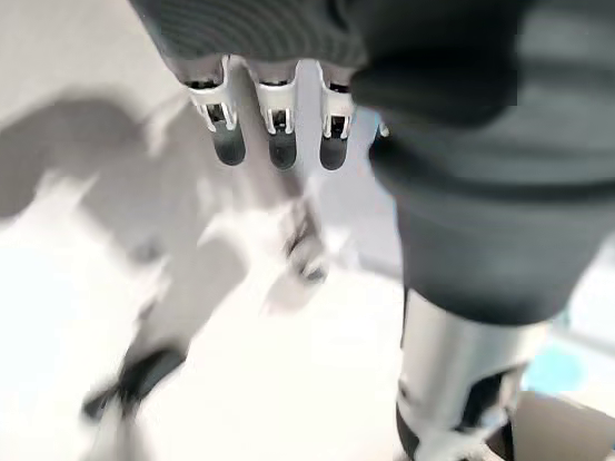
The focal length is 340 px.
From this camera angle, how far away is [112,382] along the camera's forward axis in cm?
61.6

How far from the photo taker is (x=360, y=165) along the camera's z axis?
0.45 meters

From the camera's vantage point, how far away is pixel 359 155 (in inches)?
17.23

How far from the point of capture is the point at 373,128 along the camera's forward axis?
395mm

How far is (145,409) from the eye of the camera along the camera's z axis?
64.9 centimetres
